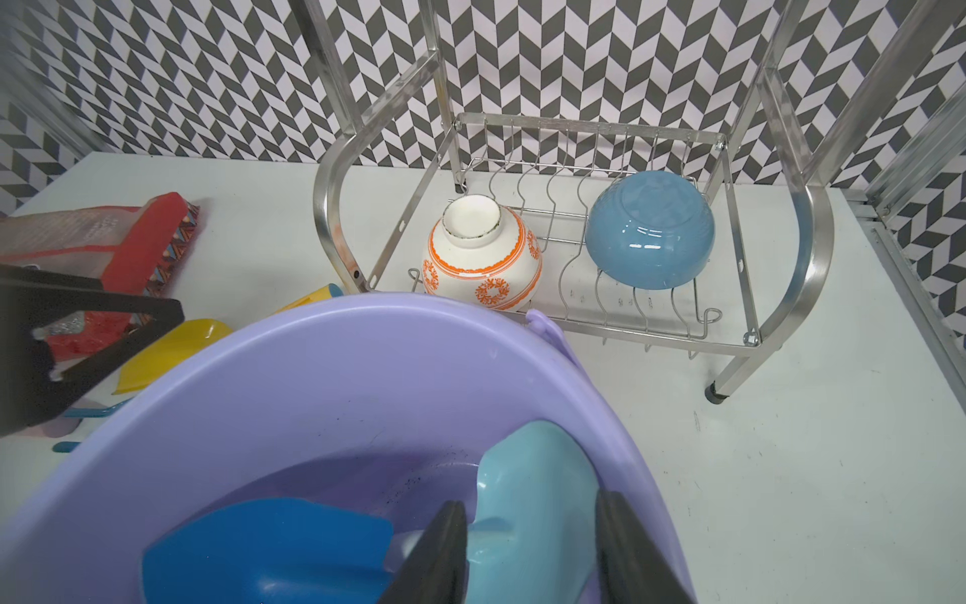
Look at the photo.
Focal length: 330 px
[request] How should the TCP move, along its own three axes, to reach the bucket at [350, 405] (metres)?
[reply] The fingertips will meet the bucket at [350, 405] after a gripper-frame move of 0.082 m left, 0.026 m down and 0.071 m forward.
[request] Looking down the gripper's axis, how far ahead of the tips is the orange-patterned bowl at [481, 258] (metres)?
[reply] Roughly 0.190 m ahead of the tips.
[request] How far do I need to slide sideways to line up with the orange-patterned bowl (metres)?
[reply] It's 0.024 m left.
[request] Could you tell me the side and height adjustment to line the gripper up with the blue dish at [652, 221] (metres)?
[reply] 0.113 m right and 0.031 m up, then it's aligned.
